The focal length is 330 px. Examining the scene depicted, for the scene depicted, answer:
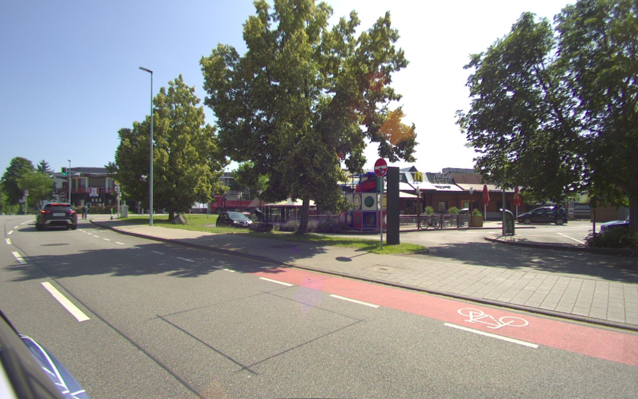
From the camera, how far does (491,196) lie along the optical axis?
1576 inches

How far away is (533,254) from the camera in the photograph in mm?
11072

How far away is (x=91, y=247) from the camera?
11915mm

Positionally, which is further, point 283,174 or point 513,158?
point 513,158

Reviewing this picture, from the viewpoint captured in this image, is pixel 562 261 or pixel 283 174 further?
pixel 283 174

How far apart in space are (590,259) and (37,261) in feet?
51.1

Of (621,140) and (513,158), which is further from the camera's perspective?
(513,158)

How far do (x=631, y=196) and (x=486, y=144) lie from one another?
18.5ft

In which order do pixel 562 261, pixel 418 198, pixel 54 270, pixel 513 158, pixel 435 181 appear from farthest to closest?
1. pixel 435 181
2. pixel 418 198
3. pixel 513 158
4. pixel 562 261
5. pixel 54 270

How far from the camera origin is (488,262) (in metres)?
8.74

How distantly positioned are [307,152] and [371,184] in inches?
485

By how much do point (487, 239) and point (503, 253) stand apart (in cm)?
628

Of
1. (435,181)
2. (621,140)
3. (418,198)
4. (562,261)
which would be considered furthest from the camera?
(435,181)

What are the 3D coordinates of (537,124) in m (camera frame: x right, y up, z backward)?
(9.11, 2.94, -13.54)

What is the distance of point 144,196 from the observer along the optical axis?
93.5ft

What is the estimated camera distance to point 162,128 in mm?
26206

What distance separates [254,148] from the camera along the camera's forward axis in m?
12.9

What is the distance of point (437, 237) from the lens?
17.9 m

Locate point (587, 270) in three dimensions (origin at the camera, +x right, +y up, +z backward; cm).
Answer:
(643, -165, -780)

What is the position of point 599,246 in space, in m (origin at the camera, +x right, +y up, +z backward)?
(11.50, -1.87, -13.32)

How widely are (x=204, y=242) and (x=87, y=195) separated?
63.0 meters

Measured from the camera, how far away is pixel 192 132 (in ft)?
92.9

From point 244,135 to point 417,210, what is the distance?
14.7m
